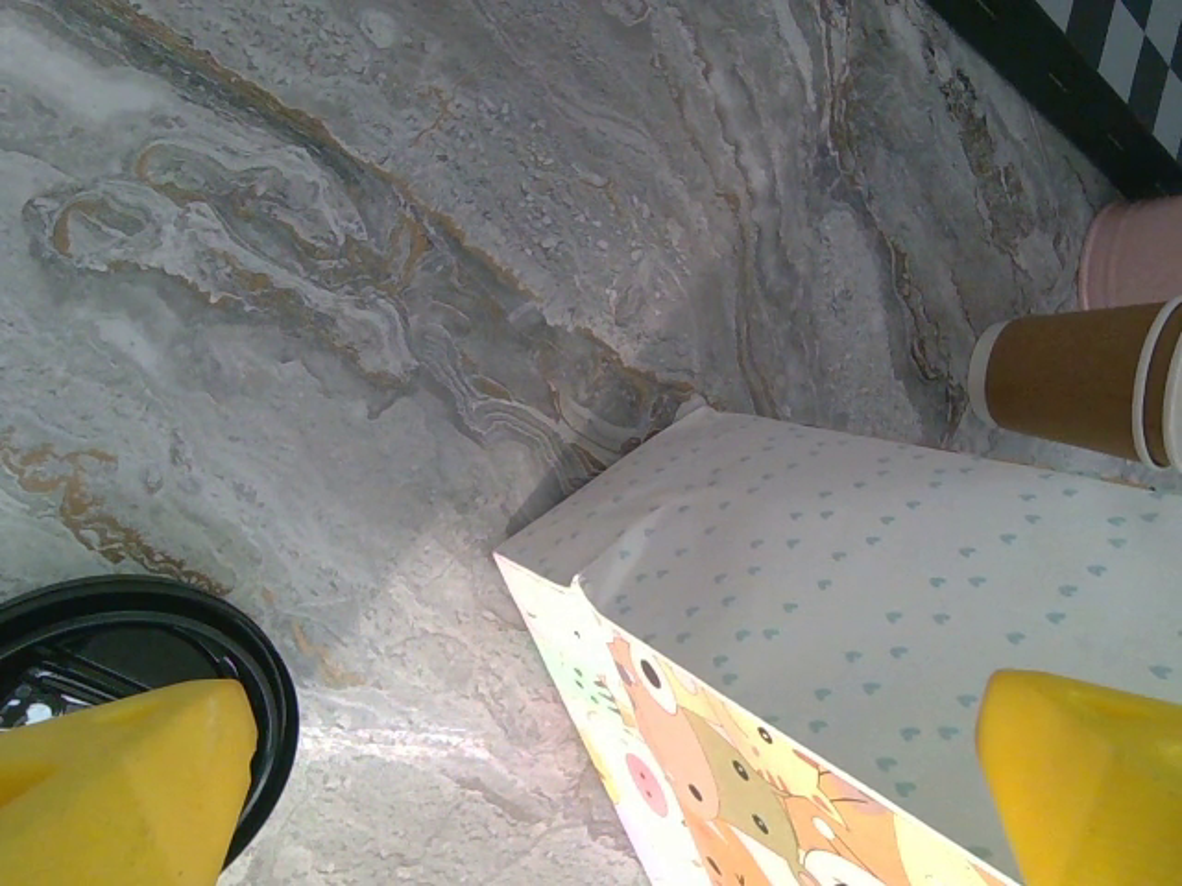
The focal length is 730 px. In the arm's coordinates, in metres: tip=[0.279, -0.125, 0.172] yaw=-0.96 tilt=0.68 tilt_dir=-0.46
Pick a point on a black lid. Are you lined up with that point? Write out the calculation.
Black lid: pixel (93, 641)
Where the gripper would land if it went straight down: (312, 501)
Offset right in the image ~ -0.059 m
Offset up in the image ~ -0.027 m
Image right, in the arm's axes = (cos(yaw), sin(yaw)) = (cos(-0.96), sin(-0.96)) = (0.574, -0.819)
Image up, in the arm's axes = (-sin(yaw), cos(yaw)) = (0.819, 0.574)
Move = offset right * image right + offset up * image up = -0.059 * (0.574, -0.819) + (-0.027) * (0.819, 0.574) = (-0.056, 0.033) m
Goal = tip + move = (0.279, -0.125) + (-0.056, 0.033) = (0.223, -0.092) m
Length of the move = sqrt((-0.056)**2 + 0.033**2) = 0.065 m
Lined up (within 0.02 m)? 0.065 >= 0.02, so no
